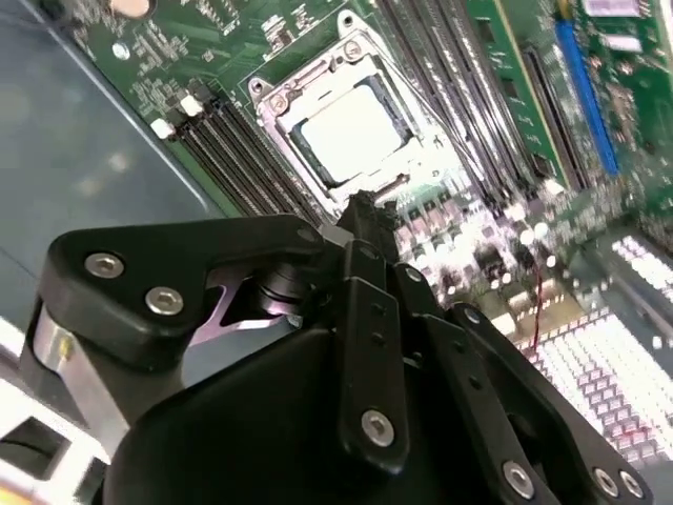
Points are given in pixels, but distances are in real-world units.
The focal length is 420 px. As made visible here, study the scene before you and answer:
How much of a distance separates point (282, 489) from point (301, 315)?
5.9 cm

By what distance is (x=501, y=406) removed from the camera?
79 millimetres

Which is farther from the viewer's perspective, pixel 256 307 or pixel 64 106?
pixel 64 106

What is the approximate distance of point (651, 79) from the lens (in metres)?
0.164

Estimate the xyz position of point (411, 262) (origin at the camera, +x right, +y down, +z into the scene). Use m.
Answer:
(0.050, 0.008, 0.269)

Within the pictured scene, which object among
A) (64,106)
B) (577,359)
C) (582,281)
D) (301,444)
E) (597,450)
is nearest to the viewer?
(301,444)

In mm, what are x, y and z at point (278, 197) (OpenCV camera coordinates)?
(-33, -31, 246)

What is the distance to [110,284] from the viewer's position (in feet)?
0.227

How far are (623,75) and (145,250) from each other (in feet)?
0.668

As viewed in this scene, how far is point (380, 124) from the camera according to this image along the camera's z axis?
21.9cm

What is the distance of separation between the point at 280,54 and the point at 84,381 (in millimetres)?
185

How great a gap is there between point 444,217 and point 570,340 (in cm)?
10.4

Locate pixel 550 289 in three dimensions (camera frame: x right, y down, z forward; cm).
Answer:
(13.9, 2.5, 26.7)

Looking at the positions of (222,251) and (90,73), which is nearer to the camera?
(222,251)

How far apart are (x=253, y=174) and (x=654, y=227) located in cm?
22.5

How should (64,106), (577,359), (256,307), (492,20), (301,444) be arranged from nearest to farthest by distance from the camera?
1. (301,444)
2. (256,307)
3. (492,20)
4. (64,106)
5. (577,359)

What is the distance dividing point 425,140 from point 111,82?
0.169 metres

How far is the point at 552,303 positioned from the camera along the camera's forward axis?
0.876 feet

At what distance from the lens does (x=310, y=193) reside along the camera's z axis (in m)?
0.247

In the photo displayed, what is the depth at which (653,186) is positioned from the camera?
208mm

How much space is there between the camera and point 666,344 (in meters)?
0.211

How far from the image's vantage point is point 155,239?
8.4 centimetres
